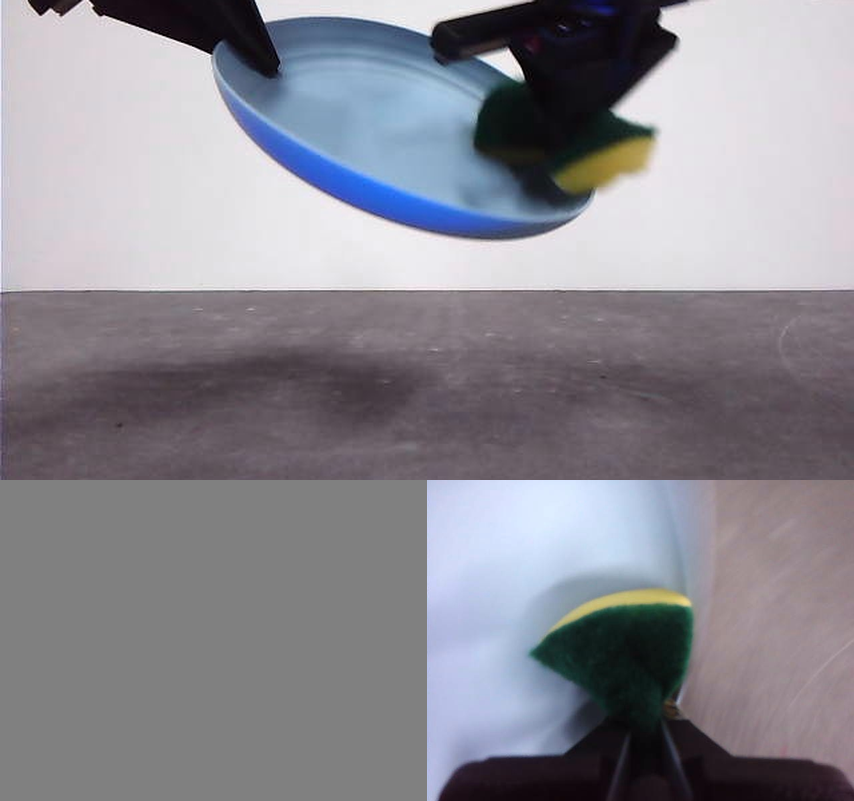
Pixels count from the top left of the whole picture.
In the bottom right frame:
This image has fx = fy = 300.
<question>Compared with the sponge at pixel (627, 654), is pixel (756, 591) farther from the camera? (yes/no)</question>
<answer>yes</answer>
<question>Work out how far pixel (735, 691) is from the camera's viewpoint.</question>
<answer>0.326 meters</answer>
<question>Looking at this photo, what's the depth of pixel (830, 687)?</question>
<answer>0.373 meters</answer>
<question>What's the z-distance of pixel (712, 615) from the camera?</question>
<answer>0.343 meters</answer>
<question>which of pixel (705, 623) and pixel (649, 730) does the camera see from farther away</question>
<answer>pixel (705, 623)</answer>
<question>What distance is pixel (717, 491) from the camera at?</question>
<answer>0.398 meters</answer>
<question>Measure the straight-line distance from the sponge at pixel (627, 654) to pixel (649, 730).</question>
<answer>0.037 meters</answer>
